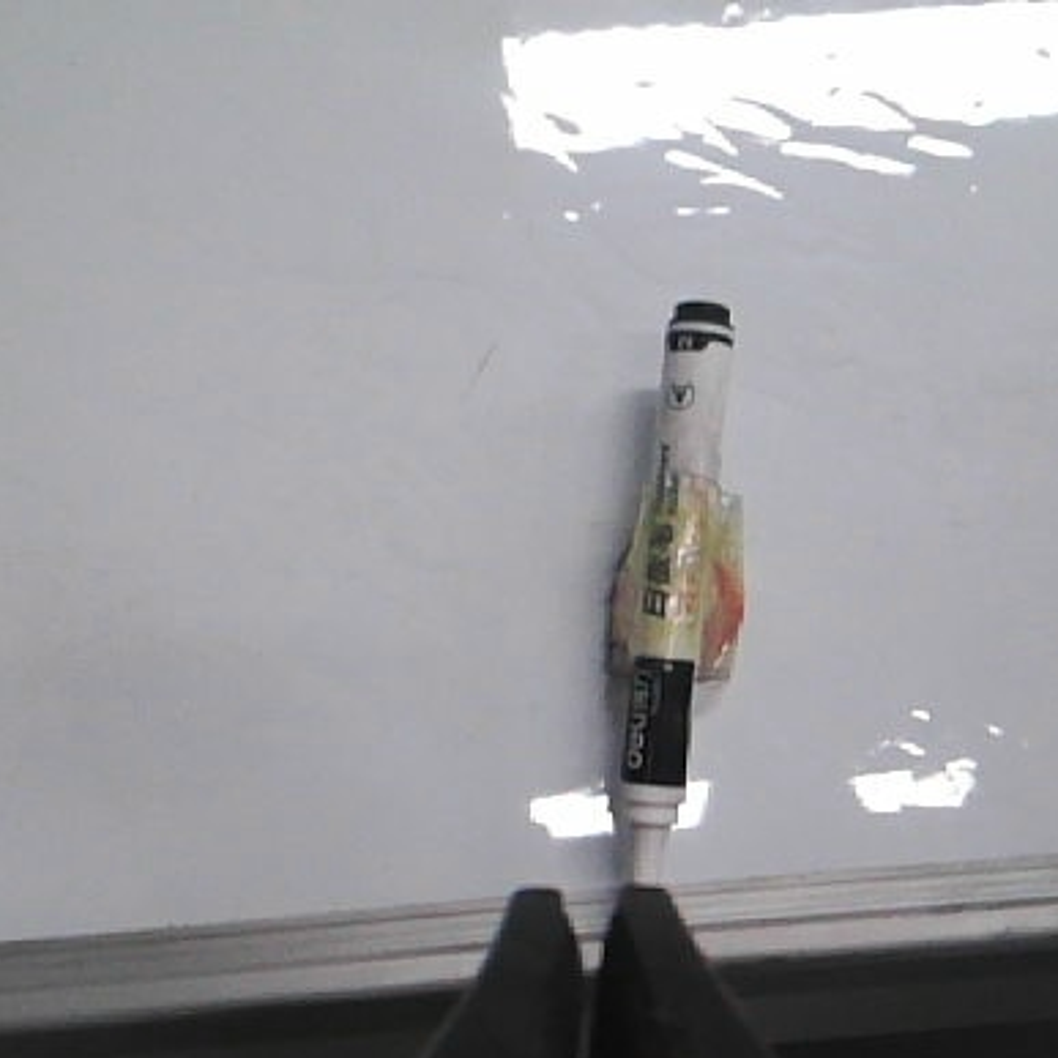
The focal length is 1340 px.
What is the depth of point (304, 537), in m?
0.309
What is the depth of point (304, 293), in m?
0.316
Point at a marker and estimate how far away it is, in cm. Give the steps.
Pixel: (679, 512)
Opposite edges: (638, 588), (709, 595)
Size in the image = √((709 − 638)² + (595 − 588)²) = 71 px
True size ≈ 1.5 cm
Distance from the camera = focal length × true size ÷ size in the image = 1340 × 1.5 ÷ 71 = 28.3 cm
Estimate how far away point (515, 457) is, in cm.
31.5
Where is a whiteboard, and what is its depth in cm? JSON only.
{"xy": [187, 354], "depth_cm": 31.2}
